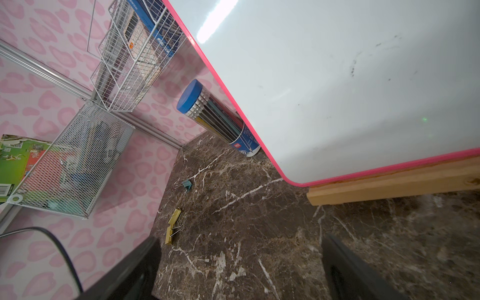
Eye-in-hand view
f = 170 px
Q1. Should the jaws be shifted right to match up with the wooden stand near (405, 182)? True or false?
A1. true

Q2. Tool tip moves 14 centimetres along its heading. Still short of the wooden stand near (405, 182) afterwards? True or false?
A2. false

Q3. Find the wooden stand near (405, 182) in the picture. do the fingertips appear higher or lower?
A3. lower

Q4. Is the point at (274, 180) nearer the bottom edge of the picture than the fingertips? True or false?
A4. false

